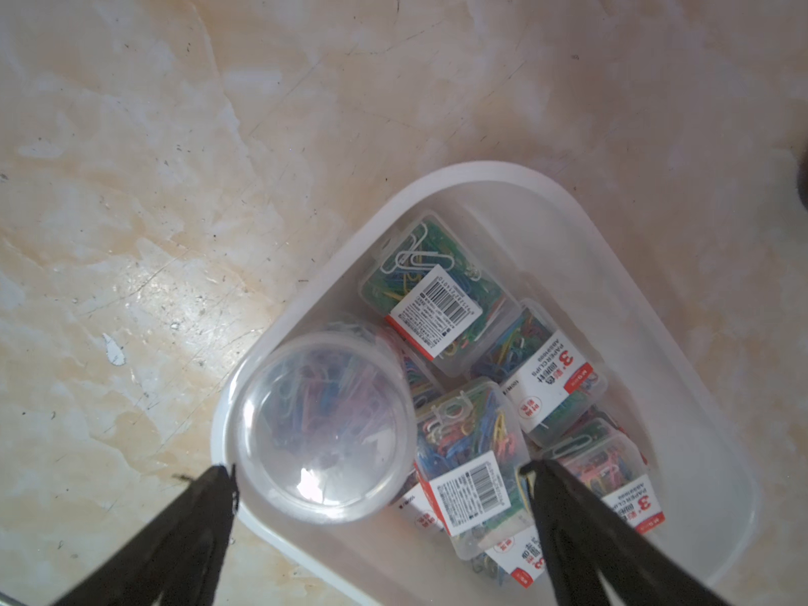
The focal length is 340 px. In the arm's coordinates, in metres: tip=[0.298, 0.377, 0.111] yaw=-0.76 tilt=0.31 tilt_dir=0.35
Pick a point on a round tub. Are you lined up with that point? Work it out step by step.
Round tub: at (322, 420)
Spot straight below the gripper: (374, 453)
Gap right in the picture ≈ -0.017 m
Gap up in the picture ≈ 0.010 m
Picture right, in the arm's axes = (cos(yaw), sin(yaw)) = (cos(-0.76), sin(-0.76)) = (0.725, -0.689)
Picture up, in the arm's axes = (-sin(yaw), cos(yaw)) = (0.689, 0.725)
Move = gap right * picture right + gap up * picture up = -0.017 * (0.725, -0.689) + 0.010 * (0.689, 0.725) = (-0.005, 0.019) m
Goal = tip + move = (0.298, 0.377) + (-0.005, 0.019) = (0.293, 0.396) m
Distance to move = sqrt((-0.005)^2 + 0.019^2) = 0.01965 m
Lined up (within 0.02 m)? 0.01965 < 0.02, so yes
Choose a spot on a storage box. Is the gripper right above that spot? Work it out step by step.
Storage box: at (573, 247)
Spot straight below the gripper: (374, 453)
Gap right in the picture ≈ 0.081 m
Gap up in the picture ≈ 0.061 m
Picture right, in the arm's axes = (cos(yaw), sin(yaw)) = (cos(-0.76), sin(-0.76)) = (0.725, -0.689)
Picture up, in the arm's axes = (-sin(yaw), cos(yaw)) = (0.689, 0.725)
Move = gap right * picture right + gap up * picture up = 0.081 * (0.725, -0.689) + 0.061 * (0.689, 0.725) = (0.101, -0.012) m
Goal = tip + move = (0.298, 0.377) + (0.101, -0.012) = (0.399, 0.365) m
Distance to move = sqrt(0.101^2 + (-0.012)^2) = 0.102 m
Lined up (within 0.02 m)? 0.102 >= 0.02, so no
